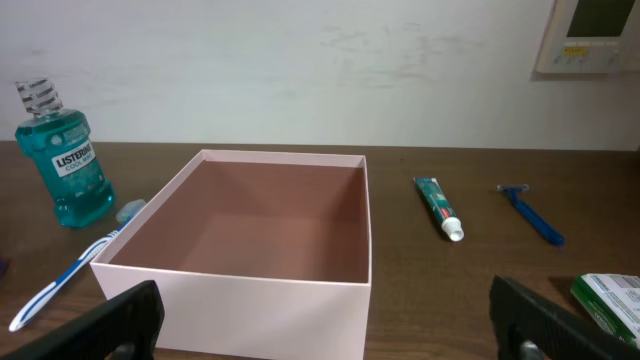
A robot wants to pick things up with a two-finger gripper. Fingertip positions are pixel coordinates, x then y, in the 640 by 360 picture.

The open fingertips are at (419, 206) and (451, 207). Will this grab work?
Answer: Yes

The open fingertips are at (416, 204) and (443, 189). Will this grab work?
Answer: Yes

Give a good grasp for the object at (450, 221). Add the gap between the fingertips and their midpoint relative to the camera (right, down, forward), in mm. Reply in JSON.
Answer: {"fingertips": [[420, 211], [452, 205]], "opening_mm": 51, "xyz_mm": [159, 40, 431]}

